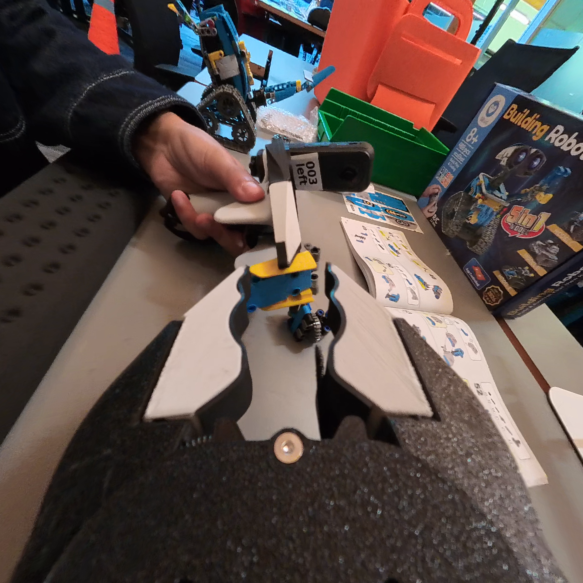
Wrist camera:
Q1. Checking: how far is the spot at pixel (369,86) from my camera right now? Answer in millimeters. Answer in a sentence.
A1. From the viewpoint of this photo, the spot at pixel (369,86) is 599 millimeters away.

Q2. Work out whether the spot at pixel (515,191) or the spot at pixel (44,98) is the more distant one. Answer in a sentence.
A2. Between the spot at pixel (515,191) and the spot at pixel (44,98), the one lying at greater depth is the spot at pixel (515,191).

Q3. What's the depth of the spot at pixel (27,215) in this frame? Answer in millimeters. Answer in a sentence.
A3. By my estimate, the spot at pixel (27,215) is 202 millimeters from the camera.

